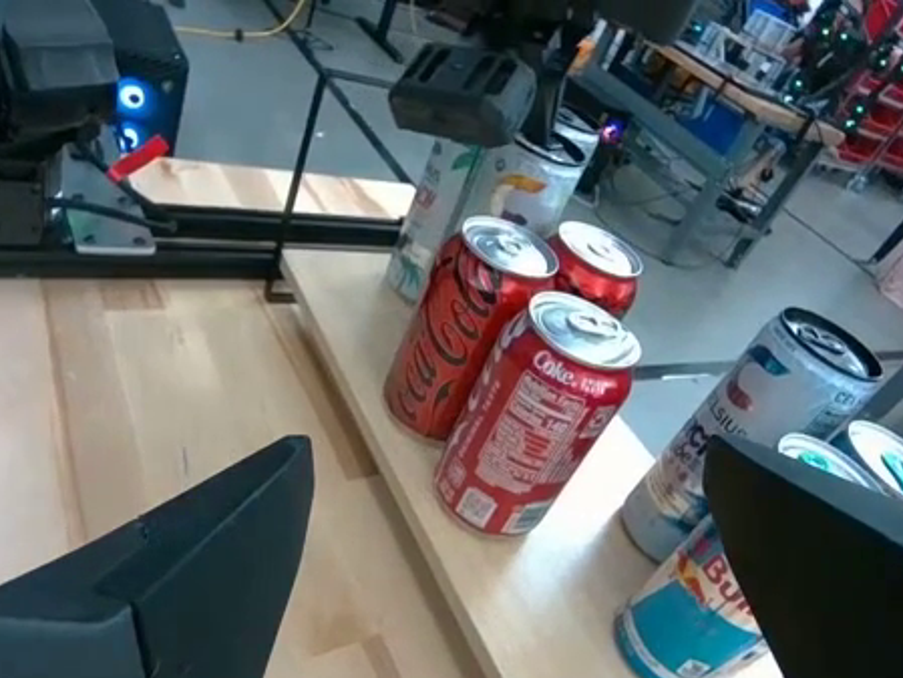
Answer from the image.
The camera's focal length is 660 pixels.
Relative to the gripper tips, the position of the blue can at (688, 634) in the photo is lower.
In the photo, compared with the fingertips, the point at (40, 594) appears lower.
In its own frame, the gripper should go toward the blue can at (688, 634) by 3.6 in right and 6.5 in down.
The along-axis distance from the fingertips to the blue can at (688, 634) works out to 5.3 in.
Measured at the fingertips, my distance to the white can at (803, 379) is 9.5 in.
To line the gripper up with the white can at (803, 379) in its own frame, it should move 5.8 in right and 2.4 in down.
